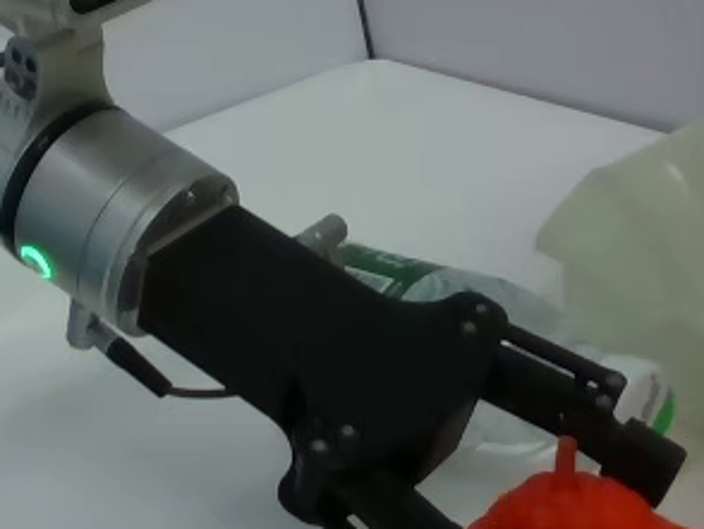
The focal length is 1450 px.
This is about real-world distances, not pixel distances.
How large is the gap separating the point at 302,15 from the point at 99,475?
19.99 inches

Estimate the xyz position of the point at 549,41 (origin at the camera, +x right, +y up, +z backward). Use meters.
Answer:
(0.113, 0.128, -0.857)

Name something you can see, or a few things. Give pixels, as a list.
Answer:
- bottle (441, 281)

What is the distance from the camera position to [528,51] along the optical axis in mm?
880

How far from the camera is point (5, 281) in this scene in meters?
0.793

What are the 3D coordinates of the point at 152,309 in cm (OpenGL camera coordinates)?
(-5.7, -1.3, -41.0)

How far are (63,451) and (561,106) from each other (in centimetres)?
39.7

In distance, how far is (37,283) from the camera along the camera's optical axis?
0.780m

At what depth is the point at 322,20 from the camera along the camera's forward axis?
1020 mm

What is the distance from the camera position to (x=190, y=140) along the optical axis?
954mm

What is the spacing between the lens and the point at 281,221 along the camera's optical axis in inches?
31.27

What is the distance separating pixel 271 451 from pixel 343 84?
468 mm

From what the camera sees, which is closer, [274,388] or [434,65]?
[274,388]

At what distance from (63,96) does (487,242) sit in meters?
0.337

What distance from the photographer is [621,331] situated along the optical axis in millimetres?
541

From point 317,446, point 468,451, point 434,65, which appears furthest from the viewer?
point 434,65

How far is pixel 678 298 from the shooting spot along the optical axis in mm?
593

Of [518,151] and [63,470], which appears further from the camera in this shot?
[518,151]
